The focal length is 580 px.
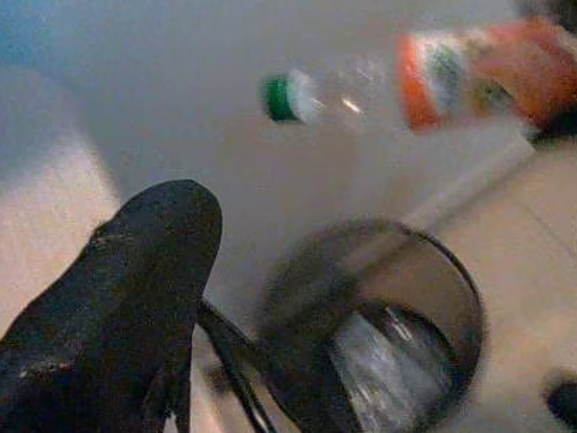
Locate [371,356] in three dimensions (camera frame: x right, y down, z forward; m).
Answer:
(0.117, 0.194, 0.814)

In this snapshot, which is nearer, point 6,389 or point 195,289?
point 6,389

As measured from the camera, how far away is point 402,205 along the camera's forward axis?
75.6 cm

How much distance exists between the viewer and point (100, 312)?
6.7 cm

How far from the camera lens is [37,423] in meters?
0.061

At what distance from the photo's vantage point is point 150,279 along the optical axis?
0.075m

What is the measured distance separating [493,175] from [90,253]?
857 millimetres

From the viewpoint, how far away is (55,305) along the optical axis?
0.068 meters

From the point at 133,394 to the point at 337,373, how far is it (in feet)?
2.545

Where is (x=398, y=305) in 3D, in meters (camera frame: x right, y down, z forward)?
(0.163, 0.130, 0.849)

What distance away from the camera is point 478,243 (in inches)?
34.44

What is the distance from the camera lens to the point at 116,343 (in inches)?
2.71

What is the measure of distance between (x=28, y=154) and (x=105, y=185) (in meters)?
0.047

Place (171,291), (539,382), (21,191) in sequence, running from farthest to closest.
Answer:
(539,382), (21,191), (171,291)

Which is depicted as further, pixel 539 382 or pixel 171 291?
pixel 539 382

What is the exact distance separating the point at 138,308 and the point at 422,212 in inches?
29.03

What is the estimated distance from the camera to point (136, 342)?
7.3cm

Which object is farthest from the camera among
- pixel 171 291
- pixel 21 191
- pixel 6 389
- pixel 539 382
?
pixel 539 382

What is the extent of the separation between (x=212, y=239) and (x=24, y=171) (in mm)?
194

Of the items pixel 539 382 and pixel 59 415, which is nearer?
pixel 59 415

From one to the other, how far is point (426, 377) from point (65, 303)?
772mm

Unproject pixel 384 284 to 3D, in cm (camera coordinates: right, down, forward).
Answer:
(14.3, 10.0, 85.4)

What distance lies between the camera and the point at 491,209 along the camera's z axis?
2.930 feet
